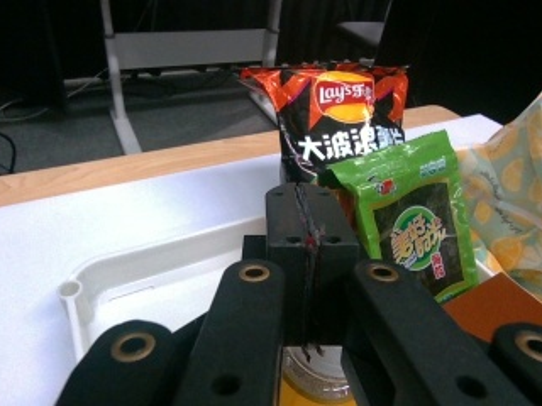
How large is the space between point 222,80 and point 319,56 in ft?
2.379

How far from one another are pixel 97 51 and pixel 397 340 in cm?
209.8

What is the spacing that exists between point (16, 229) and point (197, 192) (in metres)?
0.179

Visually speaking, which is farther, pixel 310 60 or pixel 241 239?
pixel 310 60

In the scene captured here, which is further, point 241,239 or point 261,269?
point 241,239

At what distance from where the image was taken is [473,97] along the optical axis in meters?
1.449

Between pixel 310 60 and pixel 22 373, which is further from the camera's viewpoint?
pixel 310 60

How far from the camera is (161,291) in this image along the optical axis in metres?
0.306

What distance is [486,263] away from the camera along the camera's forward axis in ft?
1.094

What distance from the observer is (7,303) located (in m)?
0.278

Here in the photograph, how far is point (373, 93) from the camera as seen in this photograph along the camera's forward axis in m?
0.325

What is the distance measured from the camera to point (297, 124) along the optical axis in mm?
297

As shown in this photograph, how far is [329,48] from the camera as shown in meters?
2.438

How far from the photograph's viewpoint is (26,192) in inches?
15.36

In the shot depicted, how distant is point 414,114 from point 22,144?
1494mm

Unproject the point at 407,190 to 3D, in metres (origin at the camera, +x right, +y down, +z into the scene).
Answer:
(0.105, -0.010, 0.286)

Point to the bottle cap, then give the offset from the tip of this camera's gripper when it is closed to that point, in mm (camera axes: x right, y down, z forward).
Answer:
[314, 376], offset (4, 39, -17)

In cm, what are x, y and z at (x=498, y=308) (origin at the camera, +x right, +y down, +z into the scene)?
(16.7, 7.8, 27.1)
